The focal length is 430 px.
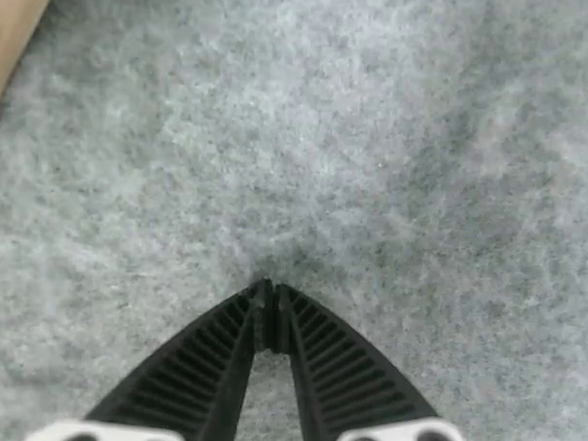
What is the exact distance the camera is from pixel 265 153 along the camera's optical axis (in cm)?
11.7

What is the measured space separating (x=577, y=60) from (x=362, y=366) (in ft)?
0.342

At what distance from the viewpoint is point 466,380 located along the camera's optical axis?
0.129m

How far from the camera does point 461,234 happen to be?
12.4cm

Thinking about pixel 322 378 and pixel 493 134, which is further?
pixel 493 134

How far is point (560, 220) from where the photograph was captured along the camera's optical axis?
0.412 ft

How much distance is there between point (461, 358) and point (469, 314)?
1.4cm

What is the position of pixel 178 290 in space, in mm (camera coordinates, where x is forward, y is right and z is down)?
(118, -31, 19)

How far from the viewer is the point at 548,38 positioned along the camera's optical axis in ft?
0.394

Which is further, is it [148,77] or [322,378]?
[148,77]

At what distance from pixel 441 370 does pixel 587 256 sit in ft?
0.180

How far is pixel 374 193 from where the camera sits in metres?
0.121

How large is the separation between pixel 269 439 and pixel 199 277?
51mm

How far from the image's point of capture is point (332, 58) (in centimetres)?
11.7

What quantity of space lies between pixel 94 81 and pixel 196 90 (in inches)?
0.99

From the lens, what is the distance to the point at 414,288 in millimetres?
124

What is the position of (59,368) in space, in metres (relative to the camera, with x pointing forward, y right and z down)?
(0.119, -0.063, 0.040)

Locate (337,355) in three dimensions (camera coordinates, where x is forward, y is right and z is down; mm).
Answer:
(97, 10, 30)

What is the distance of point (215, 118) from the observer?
0.379 feet
